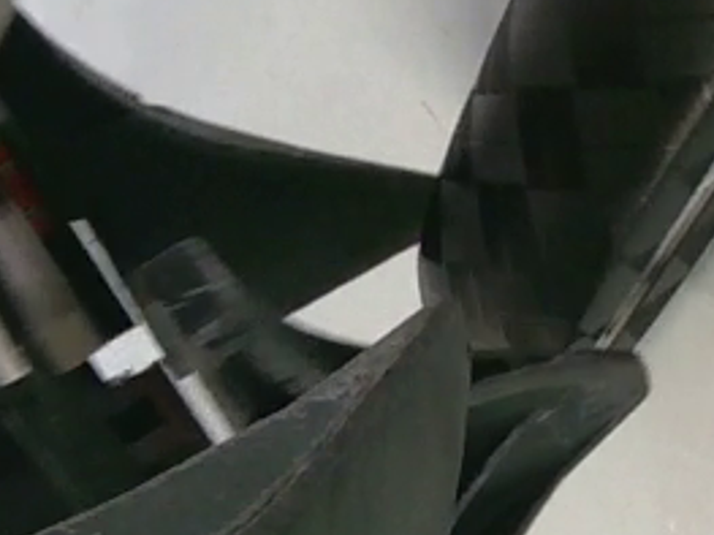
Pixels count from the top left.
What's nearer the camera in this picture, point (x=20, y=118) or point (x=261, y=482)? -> Point (x=261, y=482)
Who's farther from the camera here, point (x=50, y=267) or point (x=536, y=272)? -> Point (x=536, y=272)
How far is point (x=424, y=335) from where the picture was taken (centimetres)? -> 13.0 cm
